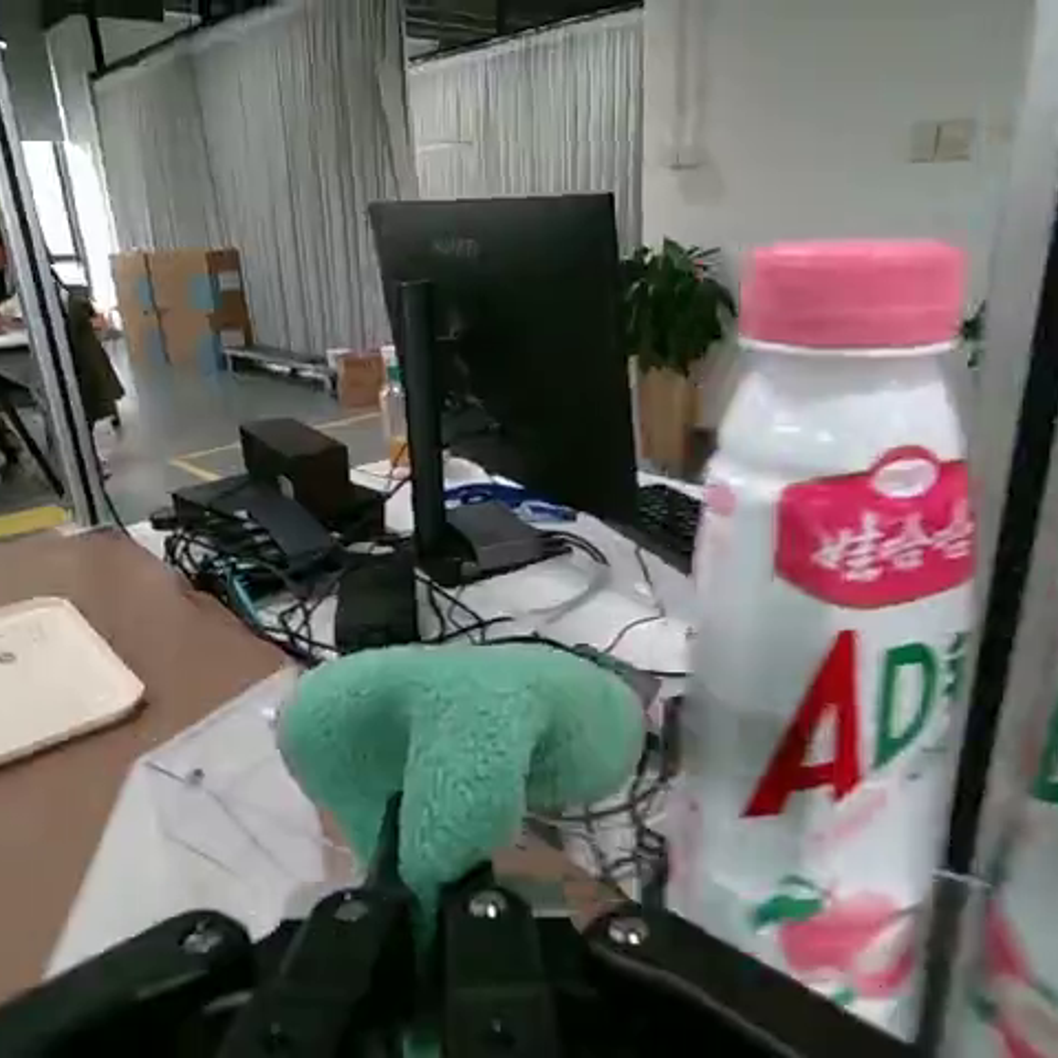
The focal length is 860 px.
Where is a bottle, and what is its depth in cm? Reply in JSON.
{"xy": [832, 563], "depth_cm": 16.0}
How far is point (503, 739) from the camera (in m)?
0.134
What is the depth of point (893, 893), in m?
0.186
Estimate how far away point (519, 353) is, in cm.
90.9
